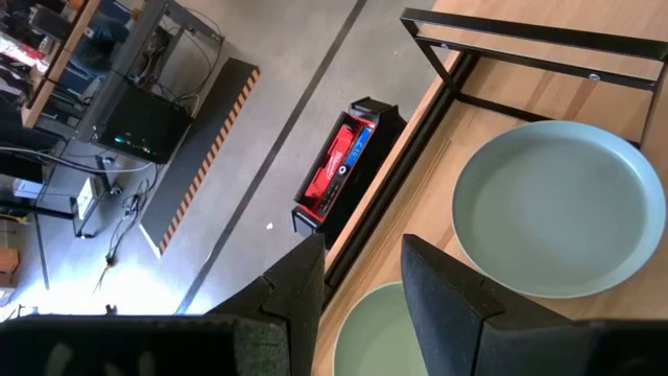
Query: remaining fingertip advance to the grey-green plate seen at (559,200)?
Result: Estimated 23.8 cm.
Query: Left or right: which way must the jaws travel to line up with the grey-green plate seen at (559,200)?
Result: Should be right.
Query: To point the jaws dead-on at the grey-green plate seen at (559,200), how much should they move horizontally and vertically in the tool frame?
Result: Move 22.8 cm to the right and 7.6 cm down.
